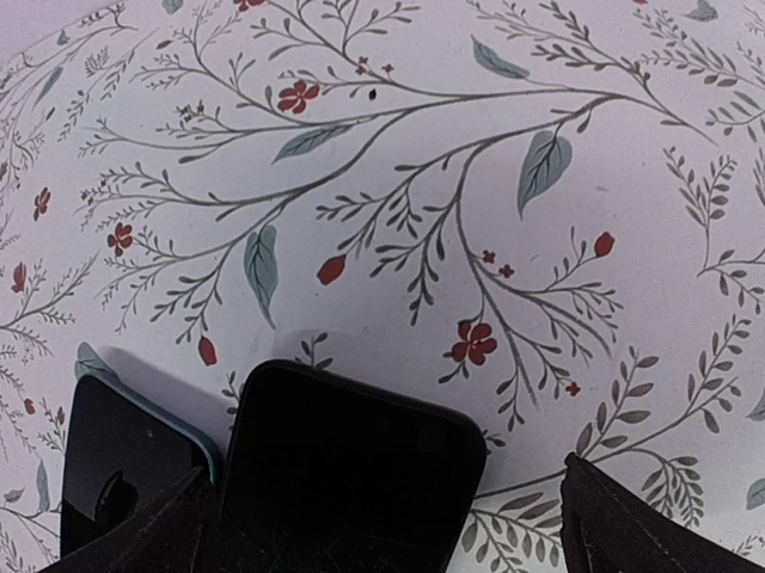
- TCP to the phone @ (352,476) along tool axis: 0.8 cm
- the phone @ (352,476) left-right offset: 1.0 cm left
